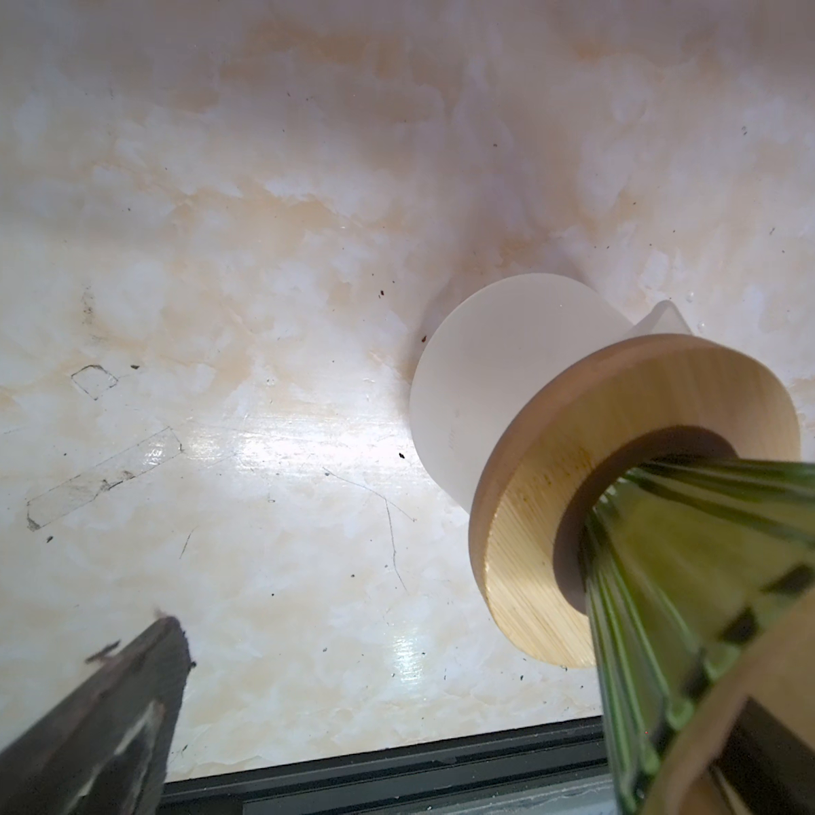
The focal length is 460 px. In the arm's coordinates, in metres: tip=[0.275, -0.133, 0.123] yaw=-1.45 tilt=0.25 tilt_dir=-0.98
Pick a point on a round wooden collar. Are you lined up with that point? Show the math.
Round wooden collar: at (538, 507)
Spot straight below the gripper: (336, 415)
Error right in the picture: about 0.041 m
Error up in the picture: about 0.014 m (measured in the arm's xy plane; from this camera angle, the point appears below the landing spot)
Picture right, in the arm's axes = (cos(yaw), sin(yaw)) = (cos(-1.45), sin(-1.45)) = (0.121, -0.993)
Picture up, in the arm's axes = (-sin(yaw), cos(yaw)) = (0.993, 0.121)
Move = error right * picture right + error up * picture up = 0.041 * (0.121, -0.993) + 0.014 * (0.993, 0.121) = (0.019, -0.039) m
Goal = tip + move = (0.275, -0.133) + (0.019, -0.039) = (0.294, -0.172) m
Distance to move = sqrt(0.019^2 + (-0.039)^2) = 0.043 m
Lined up (within 0.02 m)? 0.043 >= 0.02, so no
